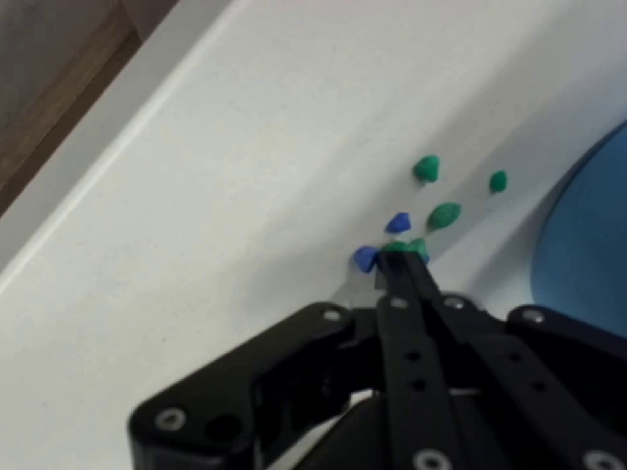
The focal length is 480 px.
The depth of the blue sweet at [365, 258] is 7 inches.
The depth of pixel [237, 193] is 5 inches.
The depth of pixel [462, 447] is 3 inches.
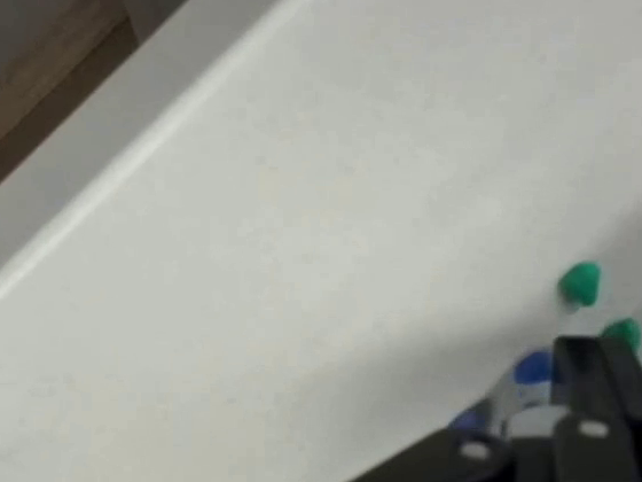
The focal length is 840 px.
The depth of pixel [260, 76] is 5 inches.
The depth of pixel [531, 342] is 7 inches.
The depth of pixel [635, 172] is 6 inches.
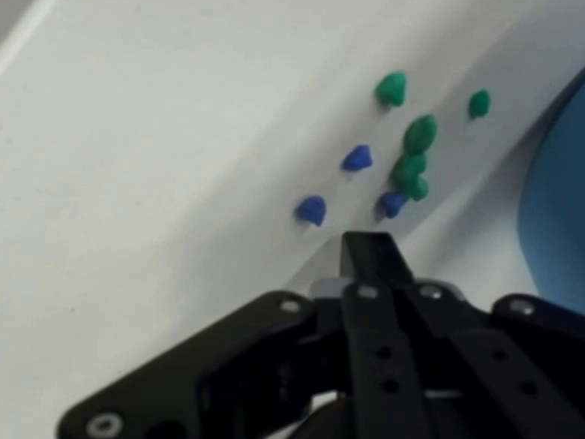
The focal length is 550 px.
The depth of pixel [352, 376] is 4 inches.
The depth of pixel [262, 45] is 5 inches.
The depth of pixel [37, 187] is 5 inches.
